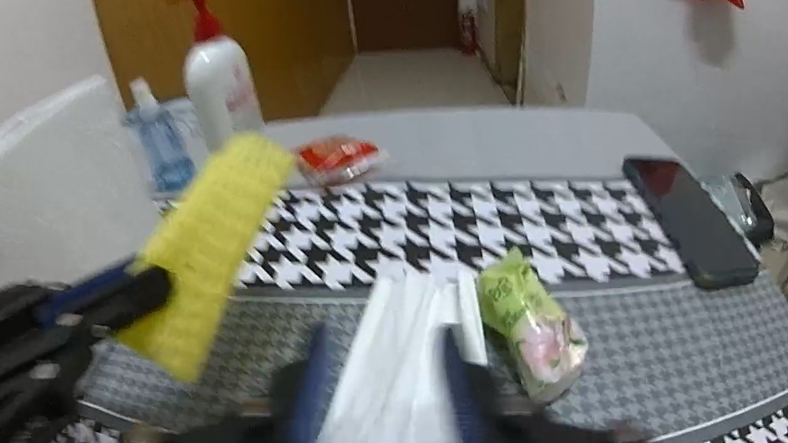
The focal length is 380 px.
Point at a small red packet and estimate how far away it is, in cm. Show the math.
Location: (328, 161)
Endpoints: (301, 170), (377, 147)
Size in the image = √((377 − 301)² + (170 − 147)²) = 79 px
True size ≈ 7.4 cm
Depth = focal length × true size / size in the image = 380 × 7.4 / 79 = 35.6 cm
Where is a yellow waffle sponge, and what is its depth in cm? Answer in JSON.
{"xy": [204, 240], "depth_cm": 14.7}
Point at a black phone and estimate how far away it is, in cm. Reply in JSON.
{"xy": [702, 225], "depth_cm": 23.2}
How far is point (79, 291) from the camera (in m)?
0.116
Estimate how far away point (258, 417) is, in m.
0.078
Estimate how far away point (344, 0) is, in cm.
305.8
